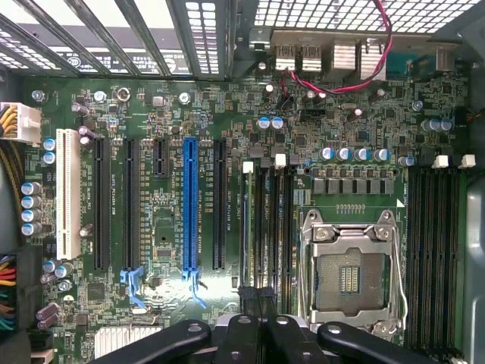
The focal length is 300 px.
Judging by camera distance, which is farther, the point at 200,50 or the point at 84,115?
the point at 84,115

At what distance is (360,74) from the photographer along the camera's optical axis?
0.616 feet

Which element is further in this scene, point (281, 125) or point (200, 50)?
point (281, 125)

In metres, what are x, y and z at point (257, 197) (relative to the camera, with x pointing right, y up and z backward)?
(0.011, -0.008, -0.211)

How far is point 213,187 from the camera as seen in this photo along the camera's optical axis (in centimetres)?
21.0

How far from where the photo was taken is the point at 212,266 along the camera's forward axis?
0.212m

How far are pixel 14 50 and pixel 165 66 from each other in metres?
0.082

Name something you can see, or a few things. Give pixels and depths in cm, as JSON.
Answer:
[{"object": "empty CPU socket", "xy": [352, 276], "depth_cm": 21.8}]

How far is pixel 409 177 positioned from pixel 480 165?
0.049m

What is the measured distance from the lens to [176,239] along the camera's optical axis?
0.213 meters

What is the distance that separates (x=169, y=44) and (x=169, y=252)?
0.135 m

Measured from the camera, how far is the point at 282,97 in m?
0.203

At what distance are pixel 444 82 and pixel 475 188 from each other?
0.082m

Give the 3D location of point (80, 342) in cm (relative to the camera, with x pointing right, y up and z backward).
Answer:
(-11.5, -11.2, -21.0)

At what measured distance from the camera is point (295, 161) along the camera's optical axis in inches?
7.76

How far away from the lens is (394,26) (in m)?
0.174

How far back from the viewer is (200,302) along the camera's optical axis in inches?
8.24

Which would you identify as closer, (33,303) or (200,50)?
(200,50)
